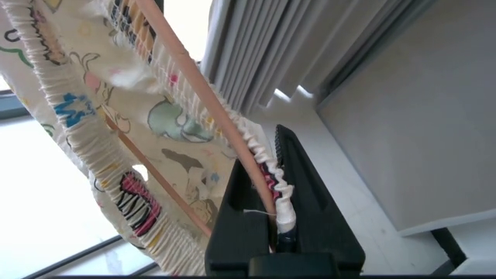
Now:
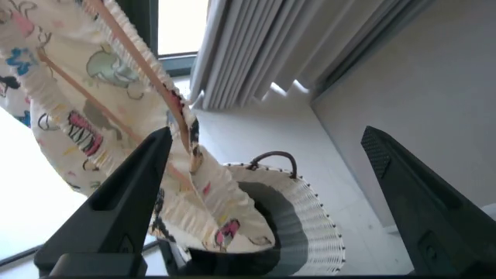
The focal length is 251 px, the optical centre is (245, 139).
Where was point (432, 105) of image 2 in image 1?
[440, 105]
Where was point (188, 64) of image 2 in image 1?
hidden
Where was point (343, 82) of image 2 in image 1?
[348, 85]
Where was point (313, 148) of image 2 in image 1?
[321, 153]
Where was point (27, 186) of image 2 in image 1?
[36, 205]
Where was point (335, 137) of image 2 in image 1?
[343, 141]
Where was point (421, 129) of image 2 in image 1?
[430, 129]
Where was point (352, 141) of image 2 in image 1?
[359, 145]
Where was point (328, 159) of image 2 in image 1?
[337, 163]
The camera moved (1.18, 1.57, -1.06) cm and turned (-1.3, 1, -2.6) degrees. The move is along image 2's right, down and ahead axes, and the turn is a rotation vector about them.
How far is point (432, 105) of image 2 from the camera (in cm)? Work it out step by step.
Match in image 1: (440, 105)
Lens distortion: small
Corrected for the turn = (440, 105) rotated by (1.3, -1, 2.6) degrees = (435, 108)
Disparity in x = 435 - 432 = 3 px, too small to triangulate
Estimated depth ~ 119.3 cm
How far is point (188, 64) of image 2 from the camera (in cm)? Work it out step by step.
Match in image 1: hidden, so can't triangulate
Estimated depth ~ 128.7 cm
